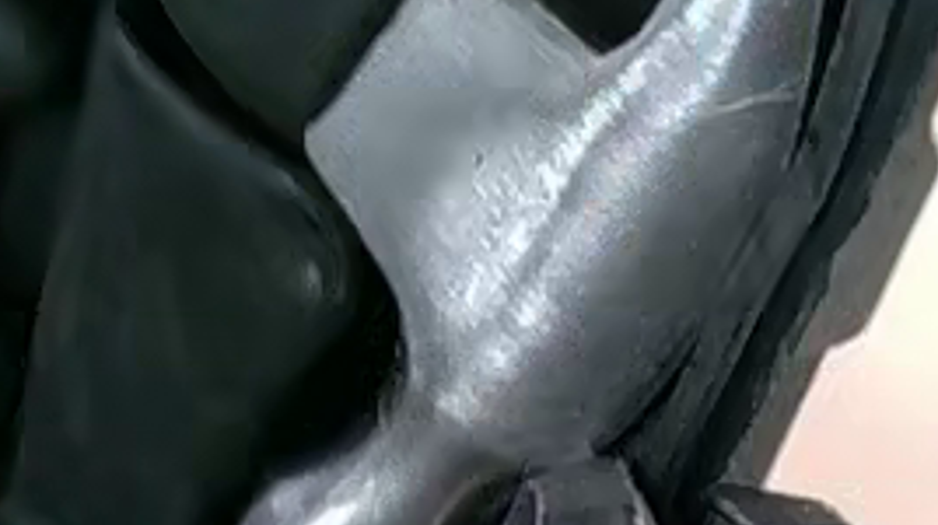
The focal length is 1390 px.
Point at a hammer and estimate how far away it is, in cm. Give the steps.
Position in the image: (558, 197)
Edges: (379, 39), (728, 266)
Apparent size = √((728 − 379)² + (266 − 39)²) = 416 px
Actual size ≈ 2.5 cm
Depth = focal length × actual size / apparent size = 1390 × 2.5 / 416 = 8.4 cm
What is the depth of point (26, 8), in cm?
9.5
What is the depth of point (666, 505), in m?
0.095
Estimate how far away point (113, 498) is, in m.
0.108
